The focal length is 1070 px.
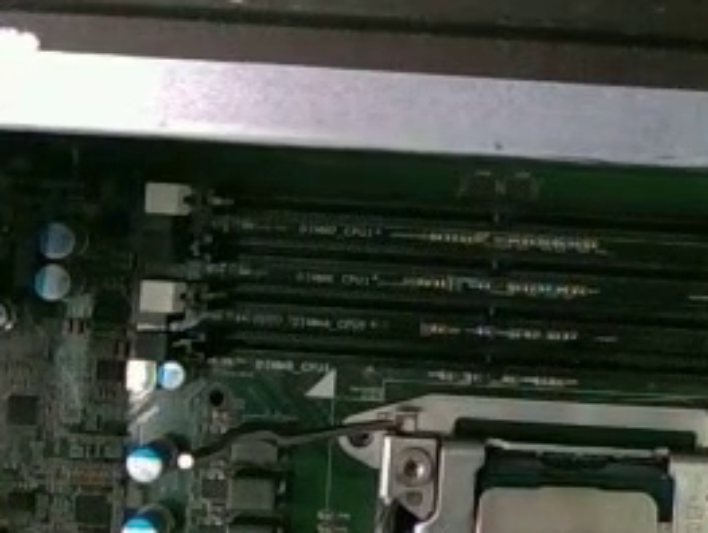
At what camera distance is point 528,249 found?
9.13 inches

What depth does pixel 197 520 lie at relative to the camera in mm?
246

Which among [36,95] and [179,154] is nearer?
[36,95]

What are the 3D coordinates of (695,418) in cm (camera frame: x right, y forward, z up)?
(7.4, 22.7, -3.3)

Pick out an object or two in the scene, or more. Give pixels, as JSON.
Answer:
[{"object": "thin wire lever", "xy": [313, 432]}]

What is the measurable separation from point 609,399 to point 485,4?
16.1 cm

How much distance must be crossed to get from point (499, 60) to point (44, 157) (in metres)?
0.182

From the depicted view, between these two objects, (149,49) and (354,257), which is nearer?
(149,49)

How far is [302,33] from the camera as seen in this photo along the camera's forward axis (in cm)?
8.8

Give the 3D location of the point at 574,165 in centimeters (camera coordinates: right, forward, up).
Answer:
(1.8, 8.7, 0.8)

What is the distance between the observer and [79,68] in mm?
92

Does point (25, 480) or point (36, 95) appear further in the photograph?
point (25, 480)

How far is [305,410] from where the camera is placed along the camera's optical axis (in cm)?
24.3

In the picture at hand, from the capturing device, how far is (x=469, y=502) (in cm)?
23.0

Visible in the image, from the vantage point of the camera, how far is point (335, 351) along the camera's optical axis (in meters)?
0.240

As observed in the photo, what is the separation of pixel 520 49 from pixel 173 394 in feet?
0.575

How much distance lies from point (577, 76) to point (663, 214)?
0.494ft

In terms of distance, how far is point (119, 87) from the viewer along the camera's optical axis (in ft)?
0.299
